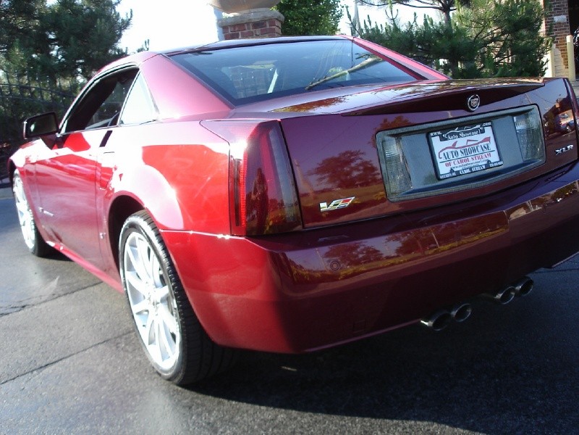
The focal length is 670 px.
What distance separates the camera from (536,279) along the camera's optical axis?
3.93 m

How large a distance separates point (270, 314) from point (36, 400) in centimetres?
134

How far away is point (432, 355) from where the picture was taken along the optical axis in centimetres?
299

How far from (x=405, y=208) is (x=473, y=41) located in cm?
822

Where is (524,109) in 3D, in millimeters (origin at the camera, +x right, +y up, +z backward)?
(960, 439, -2756)

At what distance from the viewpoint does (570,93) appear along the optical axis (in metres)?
3.04

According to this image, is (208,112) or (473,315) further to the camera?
(473,315)

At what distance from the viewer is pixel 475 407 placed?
2512mm

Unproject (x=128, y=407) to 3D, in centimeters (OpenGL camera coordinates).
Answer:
(-67, -79, -279)

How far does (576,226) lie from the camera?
283 centimetres

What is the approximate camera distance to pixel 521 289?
2.76m

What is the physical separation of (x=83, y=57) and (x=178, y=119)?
52.5ft

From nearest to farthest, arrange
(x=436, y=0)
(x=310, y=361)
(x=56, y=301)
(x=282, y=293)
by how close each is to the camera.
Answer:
(x=282, y=293) < (x=310, y=361) < (x=56, y=301) < (x=436, y=0)

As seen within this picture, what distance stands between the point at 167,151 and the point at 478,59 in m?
8.27

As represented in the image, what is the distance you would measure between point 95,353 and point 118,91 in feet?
4.83

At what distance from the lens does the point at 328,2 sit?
72.7ft

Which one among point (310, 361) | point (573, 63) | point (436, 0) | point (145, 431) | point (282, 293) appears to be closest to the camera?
point (282, 293)

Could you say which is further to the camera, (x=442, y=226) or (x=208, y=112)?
(x=208, y=112)

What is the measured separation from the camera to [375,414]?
254cm

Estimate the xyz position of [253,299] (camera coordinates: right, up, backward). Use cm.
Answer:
(-12, -28, -228)

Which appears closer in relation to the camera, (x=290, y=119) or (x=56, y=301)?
(x=290, y=119)

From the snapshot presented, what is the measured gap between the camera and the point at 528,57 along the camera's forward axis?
1048cm

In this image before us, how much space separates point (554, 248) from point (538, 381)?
21.3 inches
